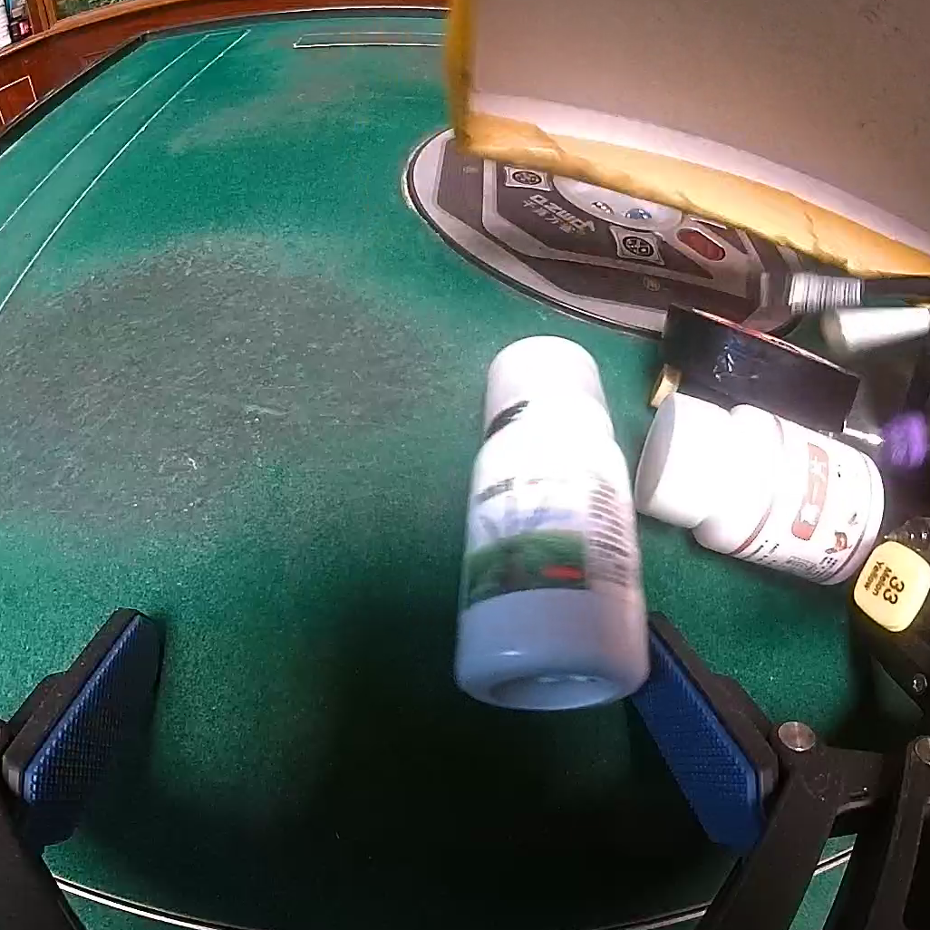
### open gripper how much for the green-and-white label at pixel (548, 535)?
About 29 millimeters.

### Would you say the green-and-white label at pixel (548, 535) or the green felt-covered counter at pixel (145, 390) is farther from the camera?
The green felt-covered counter.

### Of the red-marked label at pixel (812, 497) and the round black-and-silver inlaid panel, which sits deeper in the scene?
The round black-and-silver inlaid panel.

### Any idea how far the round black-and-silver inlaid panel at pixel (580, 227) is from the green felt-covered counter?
About 171 millimeters.

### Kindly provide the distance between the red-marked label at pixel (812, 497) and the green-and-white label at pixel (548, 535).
About 66 millimeters.

